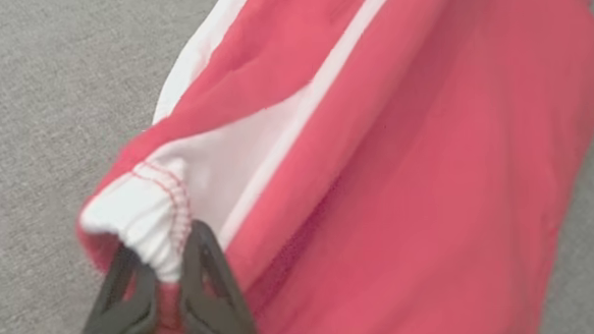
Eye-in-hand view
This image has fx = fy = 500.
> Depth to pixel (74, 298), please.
5.3 inches
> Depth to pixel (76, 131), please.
6.6 inches
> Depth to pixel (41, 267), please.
5.3 inches
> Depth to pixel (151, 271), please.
3.4 inches
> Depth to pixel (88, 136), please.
6.6 inches
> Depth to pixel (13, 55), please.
7.1 inches
